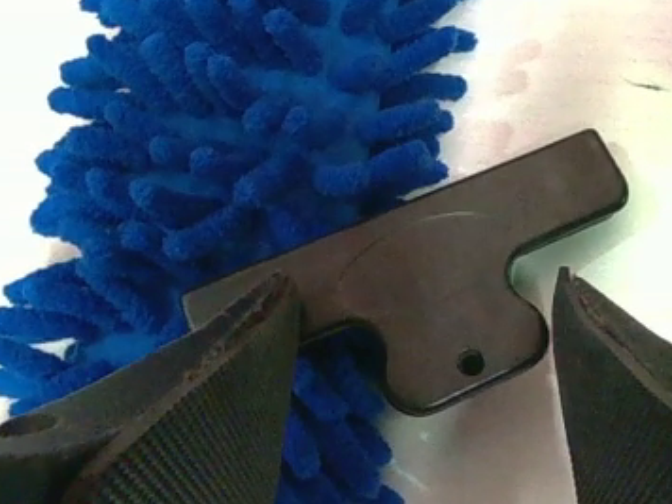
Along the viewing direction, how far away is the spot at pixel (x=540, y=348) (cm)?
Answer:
Estimated at 14.9 cm.
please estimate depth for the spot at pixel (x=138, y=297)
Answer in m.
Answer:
I'd estimate 0.162 m.
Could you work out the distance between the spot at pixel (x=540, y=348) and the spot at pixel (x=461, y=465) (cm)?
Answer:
Just about 3.8 cm.
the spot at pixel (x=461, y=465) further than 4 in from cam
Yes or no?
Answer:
Yes.
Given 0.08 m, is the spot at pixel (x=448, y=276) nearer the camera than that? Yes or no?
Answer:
No.
